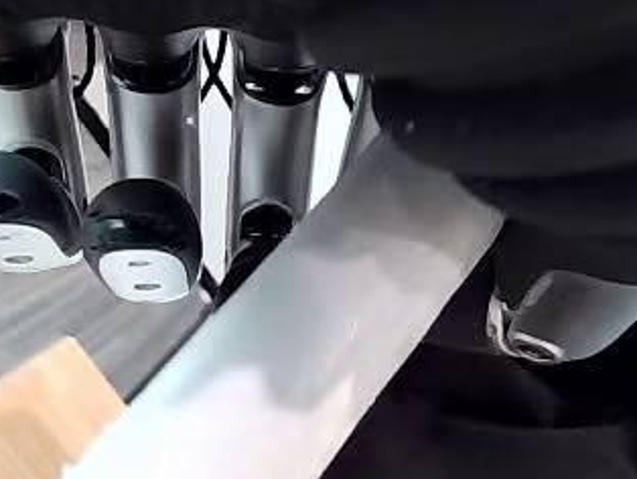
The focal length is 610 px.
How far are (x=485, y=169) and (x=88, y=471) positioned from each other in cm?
6.4

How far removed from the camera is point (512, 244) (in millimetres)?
98

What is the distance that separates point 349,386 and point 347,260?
2.0 cm

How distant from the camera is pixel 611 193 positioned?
6.5 centimetres

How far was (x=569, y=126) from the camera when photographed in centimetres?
5.8

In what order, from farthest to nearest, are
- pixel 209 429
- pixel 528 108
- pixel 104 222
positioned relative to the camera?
pixel 104 222
pixel 209 429
pixel 528 108

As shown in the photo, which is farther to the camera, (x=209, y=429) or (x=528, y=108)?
(x=209, y=429)

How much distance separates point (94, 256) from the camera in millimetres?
125

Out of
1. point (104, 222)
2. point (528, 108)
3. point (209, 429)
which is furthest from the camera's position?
point (104, 222)

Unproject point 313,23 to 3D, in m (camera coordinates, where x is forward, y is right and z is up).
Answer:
(0.064, -0.001, 0.022)

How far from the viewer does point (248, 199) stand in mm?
151

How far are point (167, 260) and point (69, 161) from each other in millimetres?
29

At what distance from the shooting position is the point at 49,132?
11.8cm

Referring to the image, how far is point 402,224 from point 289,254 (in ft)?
0.062

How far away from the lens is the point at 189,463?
3.12 inches

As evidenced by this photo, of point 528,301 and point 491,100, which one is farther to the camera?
point 528,301

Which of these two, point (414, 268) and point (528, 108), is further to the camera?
point (414, 268)

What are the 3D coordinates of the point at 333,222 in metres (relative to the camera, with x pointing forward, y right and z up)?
(0.102, 0.002, 0.003)

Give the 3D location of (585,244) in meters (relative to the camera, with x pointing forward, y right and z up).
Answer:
(0.081, 0.034, -0.001)

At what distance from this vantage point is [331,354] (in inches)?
3.61

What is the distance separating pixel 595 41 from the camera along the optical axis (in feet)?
0.169

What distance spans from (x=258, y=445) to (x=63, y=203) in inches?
2.60

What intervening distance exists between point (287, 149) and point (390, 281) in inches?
2.16
